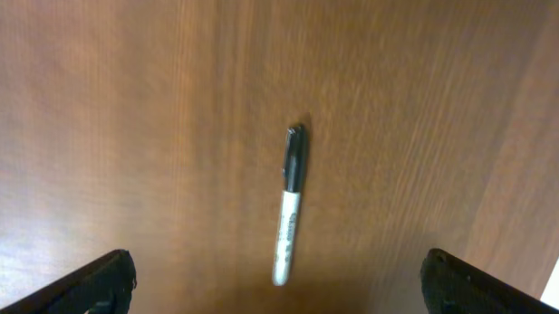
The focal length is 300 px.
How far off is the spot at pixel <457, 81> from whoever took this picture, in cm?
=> 24.5
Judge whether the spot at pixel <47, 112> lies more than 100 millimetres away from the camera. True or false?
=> true
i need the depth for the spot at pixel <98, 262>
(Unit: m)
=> 0.081
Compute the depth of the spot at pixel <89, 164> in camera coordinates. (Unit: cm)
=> 19.3
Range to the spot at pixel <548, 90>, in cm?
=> 27.2
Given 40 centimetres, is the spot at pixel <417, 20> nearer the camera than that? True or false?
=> true
